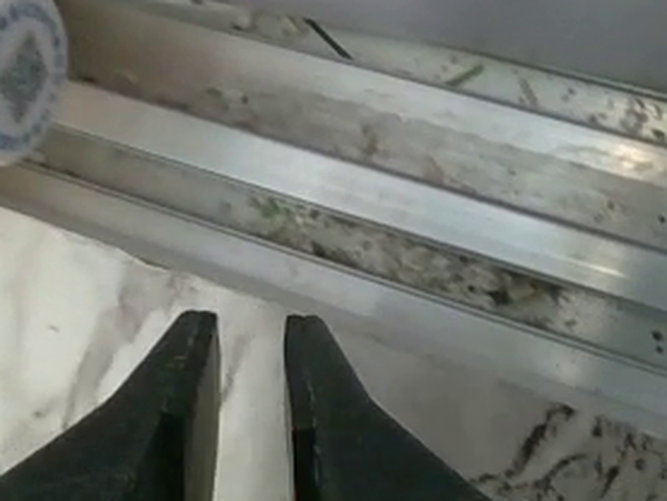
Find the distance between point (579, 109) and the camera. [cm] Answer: Point (579, 109) sits about 16.9 cm away.
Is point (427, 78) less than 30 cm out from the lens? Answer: Yes.
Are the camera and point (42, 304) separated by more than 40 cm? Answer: No.
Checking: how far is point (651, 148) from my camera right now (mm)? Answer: 167 mm.
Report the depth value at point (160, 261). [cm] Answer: It's roughly 18.1 cm from the lens.
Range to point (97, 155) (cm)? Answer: Its depth is about 18.9 cm.
